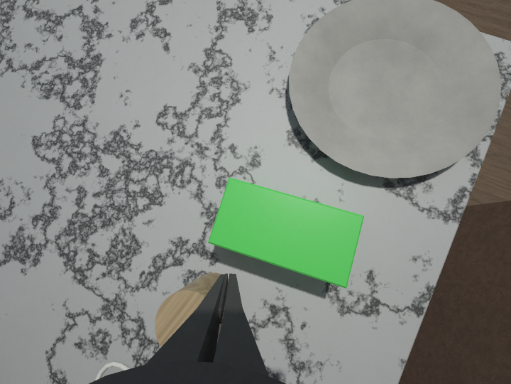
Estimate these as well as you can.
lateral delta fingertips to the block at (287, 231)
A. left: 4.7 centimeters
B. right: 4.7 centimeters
B
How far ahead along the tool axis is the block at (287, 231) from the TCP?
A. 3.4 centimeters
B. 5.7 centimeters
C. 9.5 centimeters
B
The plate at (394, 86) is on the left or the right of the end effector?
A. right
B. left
A
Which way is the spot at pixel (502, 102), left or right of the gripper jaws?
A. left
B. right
B
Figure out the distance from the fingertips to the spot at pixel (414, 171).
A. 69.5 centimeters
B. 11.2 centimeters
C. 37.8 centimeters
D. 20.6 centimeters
D
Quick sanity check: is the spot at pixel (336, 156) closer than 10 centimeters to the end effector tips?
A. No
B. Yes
A
